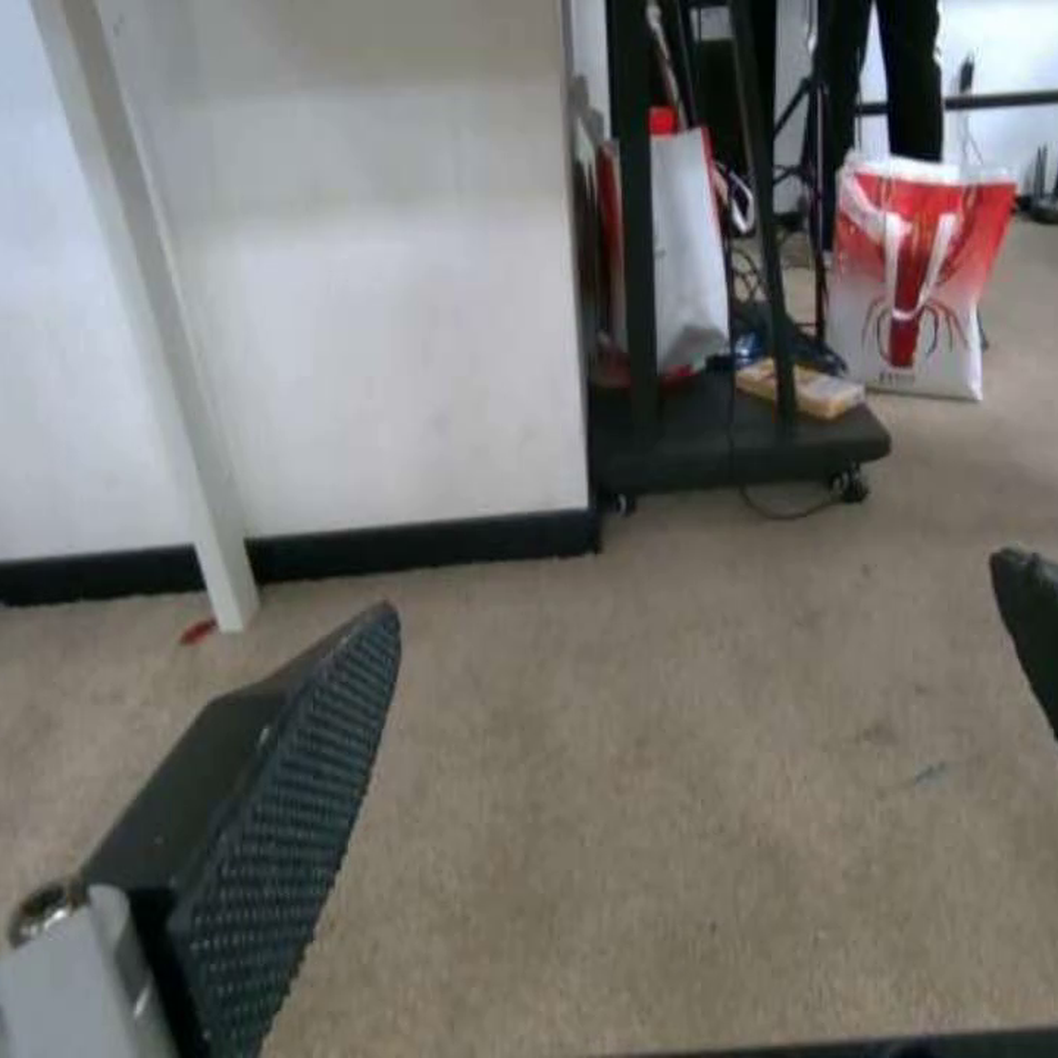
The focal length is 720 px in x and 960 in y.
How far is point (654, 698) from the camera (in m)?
0.710
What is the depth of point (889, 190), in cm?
123.8
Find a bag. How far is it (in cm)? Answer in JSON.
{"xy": [922, 225], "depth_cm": 121.2}
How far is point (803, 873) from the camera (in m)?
0.547
